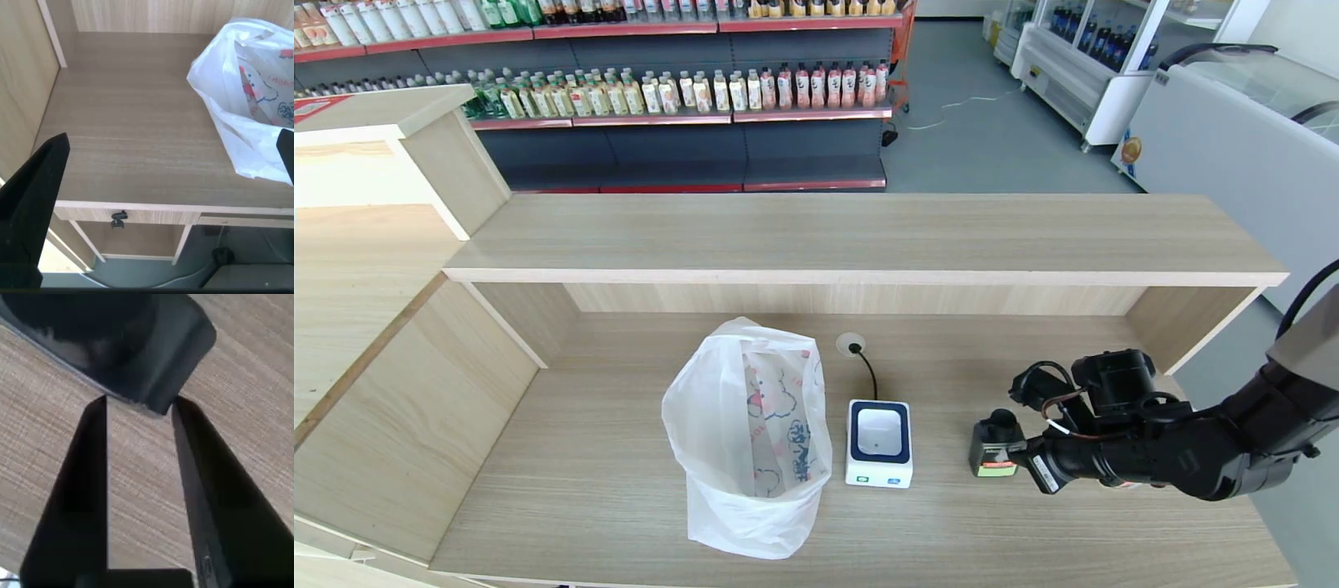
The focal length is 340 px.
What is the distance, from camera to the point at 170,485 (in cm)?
22.2

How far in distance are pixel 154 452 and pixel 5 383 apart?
99 millimetres

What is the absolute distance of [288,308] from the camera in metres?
0.199

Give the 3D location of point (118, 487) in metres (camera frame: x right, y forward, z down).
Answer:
(-0.019, 0.219, 0.029)

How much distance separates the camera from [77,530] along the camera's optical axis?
3.01 inches

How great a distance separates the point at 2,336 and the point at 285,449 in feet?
0.601

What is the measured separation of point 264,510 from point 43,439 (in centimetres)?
15.2

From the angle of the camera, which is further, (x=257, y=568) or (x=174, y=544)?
(x=174, y=544)

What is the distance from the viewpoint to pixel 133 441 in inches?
8.31

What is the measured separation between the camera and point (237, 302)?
0.194 meters

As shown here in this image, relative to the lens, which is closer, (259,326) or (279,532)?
(279,532)

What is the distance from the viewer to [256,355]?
0.669 ft

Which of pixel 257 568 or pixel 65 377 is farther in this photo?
pixel 65 377

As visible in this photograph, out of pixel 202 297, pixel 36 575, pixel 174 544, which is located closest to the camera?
pixel 36 575

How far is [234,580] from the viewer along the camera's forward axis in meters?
0.068

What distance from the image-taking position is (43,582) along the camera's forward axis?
6.5 centimetres

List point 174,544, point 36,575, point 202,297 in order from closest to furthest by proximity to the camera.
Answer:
point 36,575 → point 202,297 → point 174,544

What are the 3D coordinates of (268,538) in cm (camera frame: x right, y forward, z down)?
(2.6, 7.7, 2.1)

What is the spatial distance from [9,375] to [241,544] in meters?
0.164

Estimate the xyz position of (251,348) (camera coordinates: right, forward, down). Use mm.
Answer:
(60, 203, -53)

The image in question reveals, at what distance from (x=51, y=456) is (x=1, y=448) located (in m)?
0.031

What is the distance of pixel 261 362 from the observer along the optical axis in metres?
0.206

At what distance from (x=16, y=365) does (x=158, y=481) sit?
11.1 cm
